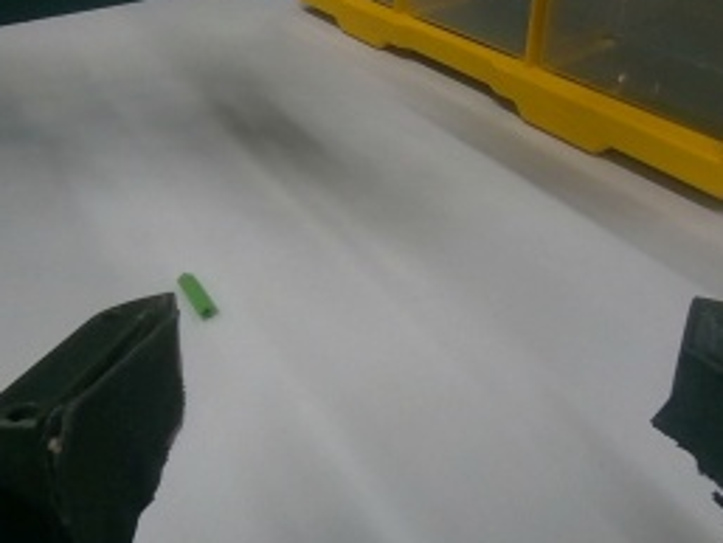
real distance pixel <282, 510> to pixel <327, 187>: 16.7 cm
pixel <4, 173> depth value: 32.9 cm
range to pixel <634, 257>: 24.4 cm
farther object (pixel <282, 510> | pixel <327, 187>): pixel <327, 187>
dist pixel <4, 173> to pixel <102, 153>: 5.1 cm
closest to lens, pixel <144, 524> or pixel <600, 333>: pixel <144, 524>
